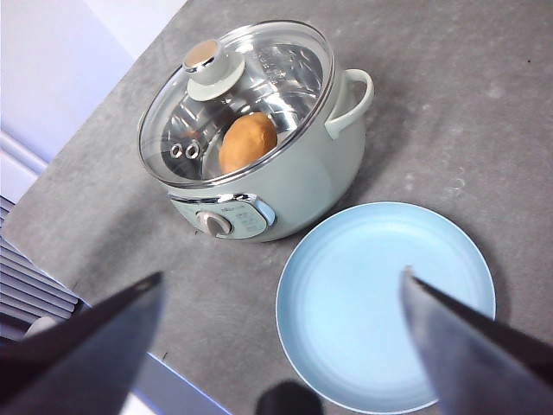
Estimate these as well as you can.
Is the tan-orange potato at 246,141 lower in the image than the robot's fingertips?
No.

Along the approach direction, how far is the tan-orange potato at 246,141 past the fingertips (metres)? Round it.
Around 0.31 metres forward.

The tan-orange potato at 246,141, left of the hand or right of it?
The tan-orange potato at 246,141? left.

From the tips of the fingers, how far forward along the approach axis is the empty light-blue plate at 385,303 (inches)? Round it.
Approximately 8 inches.

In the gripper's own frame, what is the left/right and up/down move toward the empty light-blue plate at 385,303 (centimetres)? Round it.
Go 10 centimetres right and 15 centimetres down.

